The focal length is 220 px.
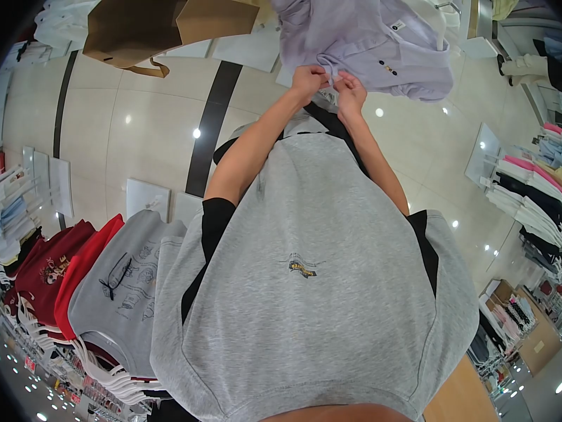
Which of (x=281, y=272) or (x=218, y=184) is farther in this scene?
(x=218, y=184)

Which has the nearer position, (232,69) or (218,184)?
(218,184)

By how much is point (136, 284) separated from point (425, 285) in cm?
74.0

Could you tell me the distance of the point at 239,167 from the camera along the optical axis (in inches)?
14.12

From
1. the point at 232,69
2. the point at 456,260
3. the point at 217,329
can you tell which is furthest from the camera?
the point at 232,69

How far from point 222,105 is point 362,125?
3.573ft

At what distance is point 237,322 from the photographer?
0.180 metres

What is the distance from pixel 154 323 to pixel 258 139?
0.329m

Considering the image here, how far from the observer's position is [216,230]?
0.282 meters

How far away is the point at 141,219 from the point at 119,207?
3.580 feet

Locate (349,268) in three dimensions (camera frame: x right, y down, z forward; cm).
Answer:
(7.0, 5.8, 20.7)

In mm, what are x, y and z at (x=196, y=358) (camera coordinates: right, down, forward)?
(-85, 142, 163)

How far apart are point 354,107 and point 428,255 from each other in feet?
1.142

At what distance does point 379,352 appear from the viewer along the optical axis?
139 millimetres

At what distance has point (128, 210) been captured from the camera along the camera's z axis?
4.652ft

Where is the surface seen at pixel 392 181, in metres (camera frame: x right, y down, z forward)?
(0.233, -0.063, 0.408)

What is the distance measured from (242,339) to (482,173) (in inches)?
94.03

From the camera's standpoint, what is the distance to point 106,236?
2.011ft

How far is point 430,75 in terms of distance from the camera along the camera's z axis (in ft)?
0.978

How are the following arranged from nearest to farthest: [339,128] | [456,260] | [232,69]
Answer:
[456,260], [339,128], [232,69]

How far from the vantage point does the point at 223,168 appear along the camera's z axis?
0.351 metres

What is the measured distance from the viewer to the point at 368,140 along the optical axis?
16.41 inches

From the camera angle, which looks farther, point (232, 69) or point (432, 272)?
point (232, 69)
